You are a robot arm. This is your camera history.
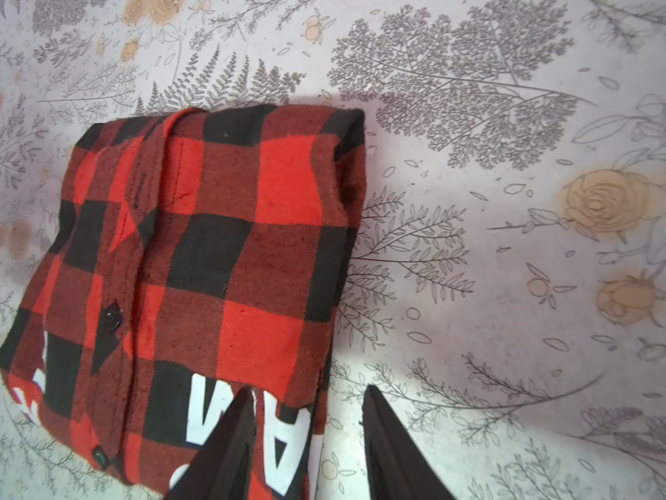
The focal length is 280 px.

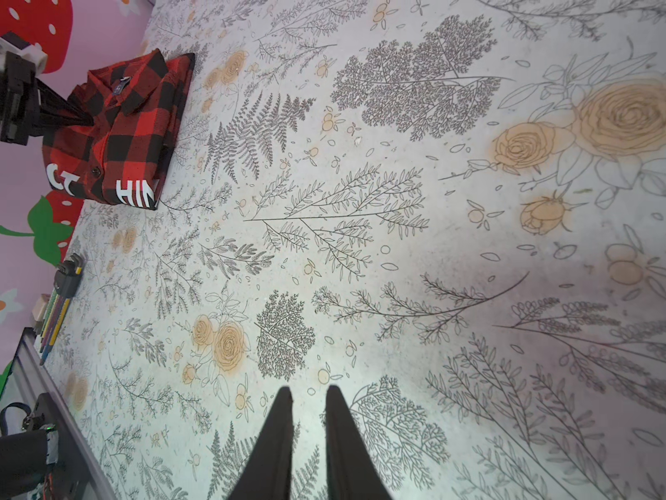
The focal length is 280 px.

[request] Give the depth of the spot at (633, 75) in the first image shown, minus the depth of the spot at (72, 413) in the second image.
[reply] -22.0 centimeters
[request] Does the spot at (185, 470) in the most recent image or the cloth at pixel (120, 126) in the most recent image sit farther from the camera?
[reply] The cloth at pixel (120, 126) in the most recent image
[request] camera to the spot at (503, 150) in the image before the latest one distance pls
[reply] 14.5 centimeters
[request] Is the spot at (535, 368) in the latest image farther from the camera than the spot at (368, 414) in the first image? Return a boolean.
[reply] True
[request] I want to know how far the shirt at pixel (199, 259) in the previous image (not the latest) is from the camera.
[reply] 14.3 centimeters
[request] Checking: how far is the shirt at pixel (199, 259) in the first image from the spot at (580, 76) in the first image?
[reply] 20.3 centimeters
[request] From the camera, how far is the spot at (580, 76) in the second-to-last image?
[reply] 14.0 centimeters
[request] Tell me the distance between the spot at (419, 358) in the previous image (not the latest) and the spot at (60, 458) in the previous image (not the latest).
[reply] 29.2 centimeters
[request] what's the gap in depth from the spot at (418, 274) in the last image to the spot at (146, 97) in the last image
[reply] 20.2 centimeters
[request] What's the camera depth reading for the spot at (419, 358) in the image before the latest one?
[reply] 14.7 centimeters
